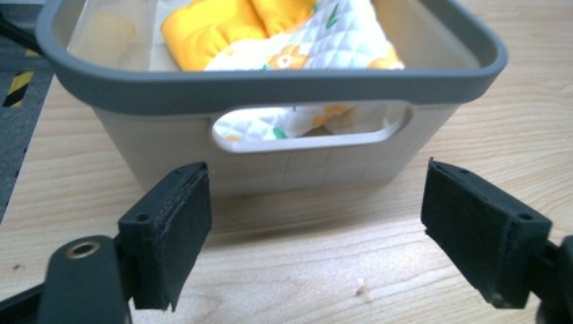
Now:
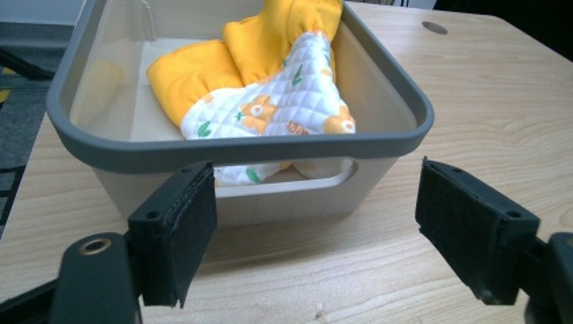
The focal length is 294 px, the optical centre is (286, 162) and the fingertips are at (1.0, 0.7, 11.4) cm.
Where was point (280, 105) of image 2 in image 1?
[312, 54]
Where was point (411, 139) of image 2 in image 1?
[479, 80]
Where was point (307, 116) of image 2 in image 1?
[346, 61]
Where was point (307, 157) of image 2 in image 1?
[349, 99]
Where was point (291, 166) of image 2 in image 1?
[323, 126]
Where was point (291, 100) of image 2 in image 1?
[326, 45]
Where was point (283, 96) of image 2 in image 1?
[315, 43]
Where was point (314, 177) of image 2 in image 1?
[355, 132]
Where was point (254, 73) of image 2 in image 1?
[280, 23]
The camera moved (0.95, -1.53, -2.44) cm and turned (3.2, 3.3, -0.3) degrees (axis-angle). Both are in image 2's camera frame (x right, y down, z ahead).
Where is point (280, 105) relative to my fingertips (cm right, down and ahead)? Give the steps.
In image 1: (312, 54)
Lens distortion: small
With the camera's turn undone = (312, 54) rotated by (-3.2, -3.3, 0.3) degrees = (295, 73)
Parallax in y = 73 − 105 = -32 px
Pixels from centre = 73 − 162 = -89 px
Depth = (focal length × move down − pixels from centre × move ahead) ÷ parallax = (294 × (-1.53) − (-89) × (-2.44)) ÷ (-32) = (-449.82 − 217.16) ÷ (-32) = -666.98 ÷ (-32) = 20.8 cm
Right of the camera = (x − centre x) × depth ÷ focal length = (280 − 286) × 20.8 ÷ 294 = -0.4 cm
Down from the camera = (y − centre y) × depth ÷ focal length = (105 − 162) × 20.8 ÷ 294 = -4.0 cm
Offset = (right, down, depth) − fingertips = (-0.4, -4.0, 20.8) − (1.0, 0.7, 11.4) = (-1.4, -4.7, 9.4) cm
Between the fingers? no
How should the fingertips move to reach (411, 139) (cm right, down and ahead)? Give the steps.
In image 1: (479, 80)
Lens distortion: small
With the camera's turn undone = (479, 80) rotated by (-3.2, -3.3, 0.3) degrees = (454, 101)
Parallax in x = 454 − 411 = 43 px
Pixels from centre = 454 − 286 = 168 px
Depth = (focal length × move right − pixels from centre × move ahead) ÷ parallax = (294 × 0.95 − 168 × (-2.44)) ÷ 43 = (279.3 − (-409.92)) ÷ 43 = 689.22 ÷ 43 = 16.0 cm
Right of the camera = (x − centre x) × depth ÷ focal length = (411 − 286) × 16.0 ÷ 294 = 6.8 cm
Down from the camera = (y − centre y) × depth ÷ focal length = (139 − 162) × 16.0 ÷ 294 = -1.3 cm
Offset = (right, down, depth) − fingertips = (6.8, -1.3, 16.0) − (1.0, 0.7, 11.4) = (5.8, -2.0, 4.6) cm
Between the fingers? no
